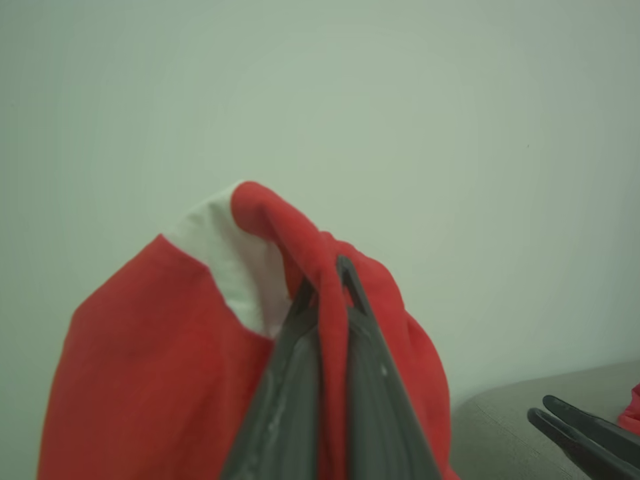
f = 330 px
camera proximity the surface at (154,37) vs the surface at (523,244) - the surface at (154,37)
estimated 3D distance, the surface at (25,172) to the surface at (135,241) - 17.2cm
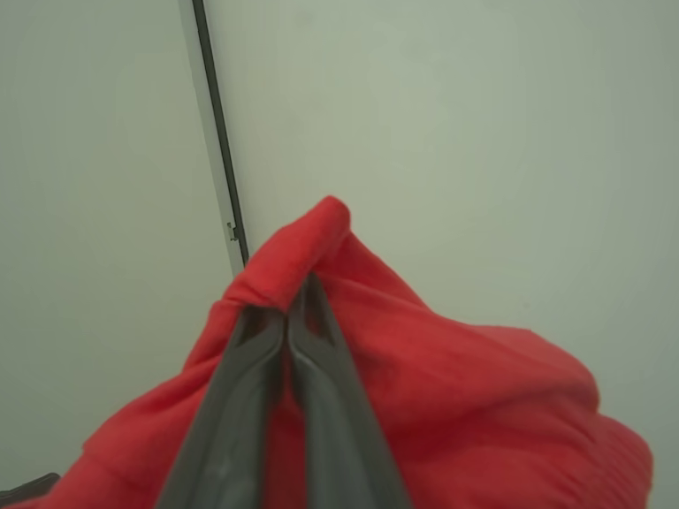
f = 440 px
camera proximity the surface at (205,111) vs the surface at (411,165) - the surface at (411,165)
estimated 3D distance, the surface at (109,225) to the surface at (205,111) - 25.5cm
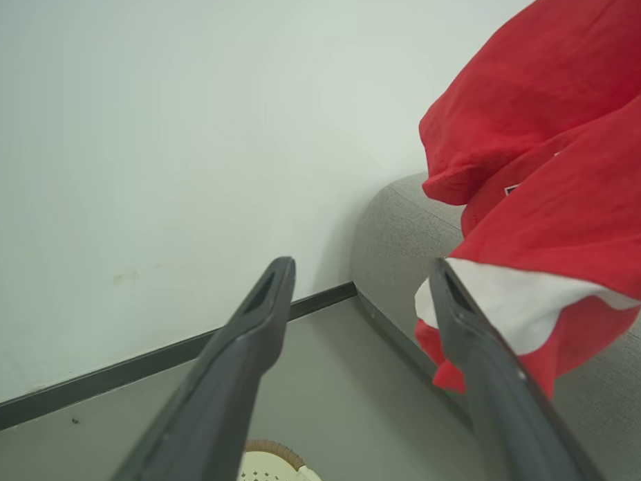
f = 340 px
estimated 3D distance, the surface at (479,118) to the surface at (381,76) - 43.2cm
